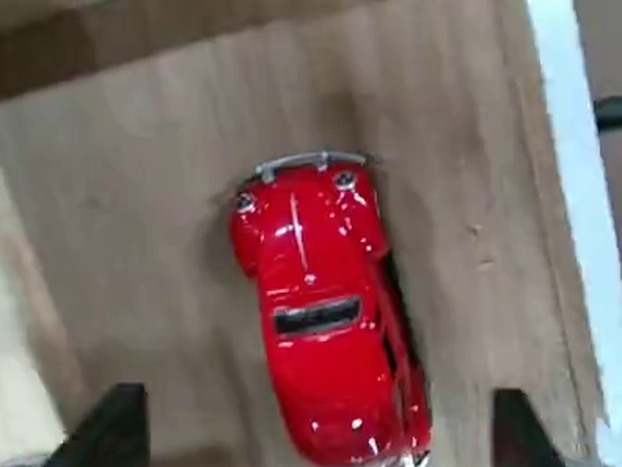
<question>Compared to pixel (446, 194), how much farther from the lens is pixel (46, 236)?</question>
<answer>Looks like 3.2 cm.</answer>
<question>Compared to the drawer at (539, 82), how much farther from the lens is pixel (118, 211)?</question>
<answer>Looks like 9.8 cm.</answer>
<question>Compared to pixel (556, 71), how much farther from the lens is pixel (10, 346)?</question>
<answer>Looks like 2.0 cm.</answer>
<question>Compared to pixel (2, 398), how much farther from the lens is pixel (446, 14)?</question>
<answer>Looks like 3.4 cm.</answer>
